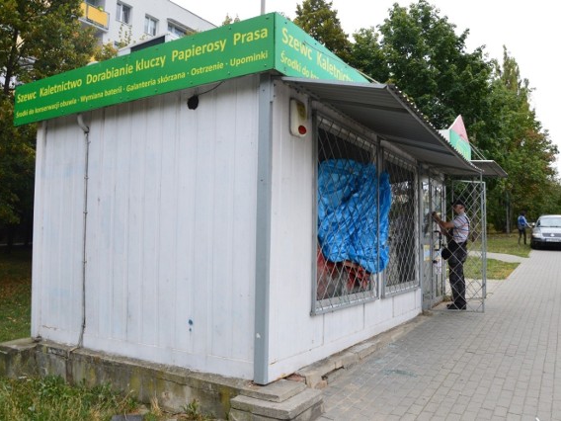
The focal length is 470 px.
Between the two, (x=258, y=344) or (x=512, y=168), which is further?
(x=512, y=168)

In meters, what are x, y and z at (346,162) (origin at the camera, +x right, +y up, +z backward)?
(0.73, 0.53, -5.18)

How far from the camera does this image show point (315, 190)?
4.50 meters

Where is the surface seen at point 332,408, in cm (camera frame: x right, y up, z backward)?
(43, -163, -386)

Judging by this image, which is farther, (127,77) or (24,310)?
(24,310)

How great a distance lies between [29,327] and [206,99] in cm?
670

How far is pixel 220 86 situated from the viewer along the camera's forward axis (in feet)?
13.5

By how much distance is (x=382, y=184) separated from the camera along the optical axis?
6.03 metres

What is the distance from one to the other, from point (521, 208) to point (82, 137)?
3603 cm

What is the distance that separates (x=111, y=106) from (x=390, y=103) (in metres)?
2.89

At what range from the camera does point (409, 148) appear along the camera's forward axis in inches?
259

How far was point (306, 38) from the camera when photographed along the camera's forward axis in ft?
13.7

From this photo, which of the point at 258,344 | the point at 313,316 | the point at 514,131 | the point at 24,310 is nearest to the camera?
the point at 258,344

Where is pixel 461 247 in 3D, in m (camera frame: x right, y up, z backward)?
(3.11, -0.64, -8.05)

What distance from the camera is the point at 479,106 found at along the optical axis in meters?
19.0

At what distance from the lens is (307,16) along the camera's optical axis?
22578mm

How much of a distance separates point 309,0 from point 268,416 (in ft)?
75.7

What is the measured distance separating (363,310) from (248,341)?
2.08 meters

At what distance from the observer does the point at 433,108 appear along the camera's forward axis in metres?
18.7

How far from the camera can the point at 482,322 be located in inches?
293

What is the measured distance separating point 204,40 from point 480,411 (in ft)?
12.8

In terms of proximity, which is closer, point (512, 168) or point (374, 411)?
point (374, 411)

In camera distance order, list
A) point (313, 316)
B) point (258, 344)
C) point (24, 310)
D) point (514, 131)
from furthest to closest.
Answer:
1. point (514, 131)
2. point (24, 310)
3. point (313, 316)
4. point (258, 344)
